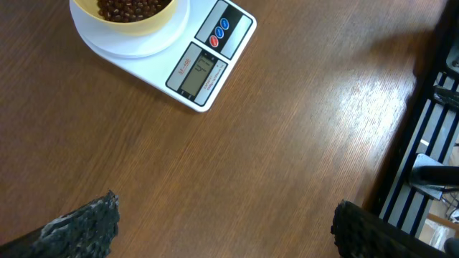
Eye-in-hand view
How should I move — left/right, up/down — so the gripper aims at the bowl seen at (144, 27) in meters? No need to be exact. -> left: 0.09, up: 0.06
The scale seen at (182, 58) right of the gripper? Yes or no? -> no
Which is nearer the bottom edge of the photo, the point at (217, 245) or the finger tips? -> the point at (217, 245)
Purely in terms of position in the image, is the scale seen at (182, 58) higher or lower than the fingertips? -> higher
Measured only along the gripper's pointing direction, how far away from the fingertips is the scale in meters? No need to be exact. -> 0.24
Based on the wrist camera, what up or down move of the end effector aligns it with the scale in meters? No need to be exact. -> up: 0.02
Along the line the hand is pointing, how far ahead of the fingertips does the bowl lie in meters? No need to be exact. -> 0.20
